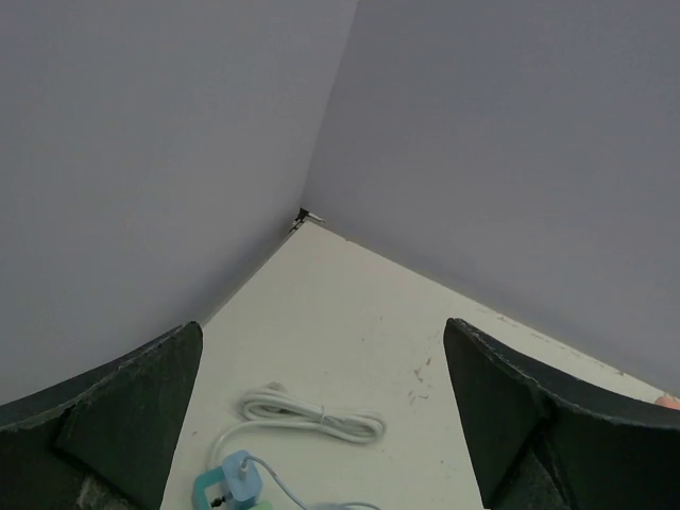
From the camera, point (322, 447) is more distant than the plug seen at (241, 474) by 12 centimetres.
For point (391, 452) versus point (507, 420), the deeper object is point (391, 452).
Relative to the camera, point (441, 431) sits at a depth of 55 centimetres.
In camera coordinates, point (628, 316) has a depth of 73 centimetres.
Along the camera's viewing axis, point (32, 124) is 26 centimetres out.
